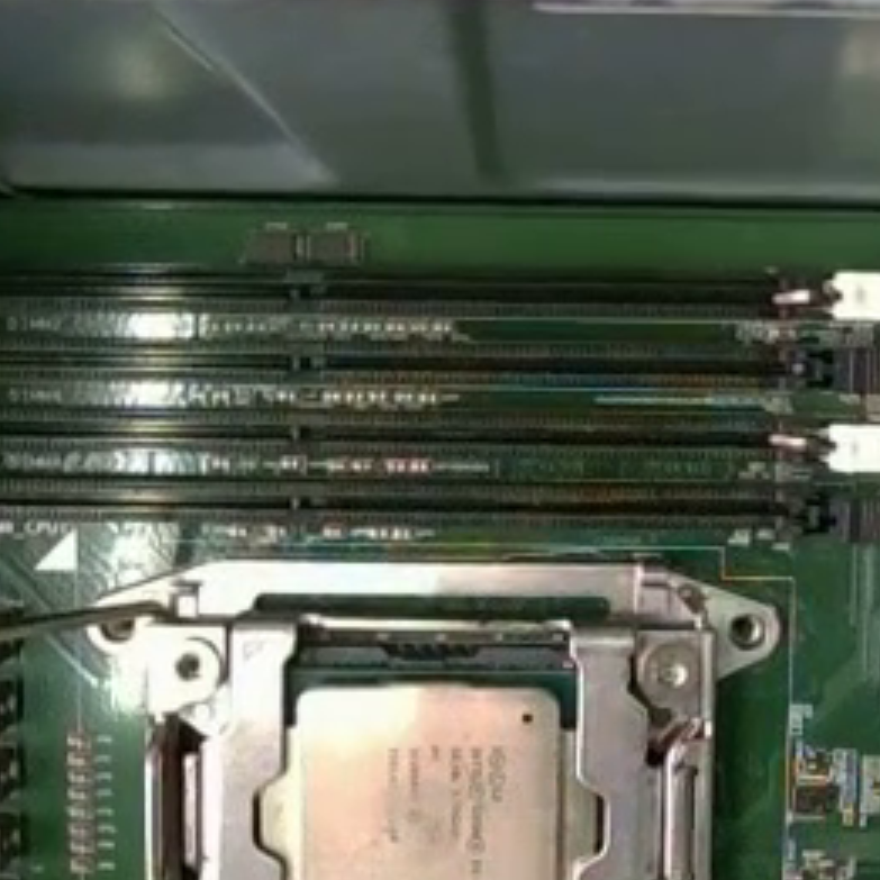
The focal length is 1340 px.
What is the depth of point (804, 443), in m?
0.191
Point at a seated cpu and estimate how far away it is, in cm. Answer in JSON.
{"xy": [423, 834], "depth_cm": 19.4}
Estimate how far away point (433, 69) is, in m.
0.113
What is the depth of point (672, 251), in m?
0.195
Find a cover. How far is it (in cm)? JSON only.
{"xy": [230, 780], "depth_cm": 19.4}
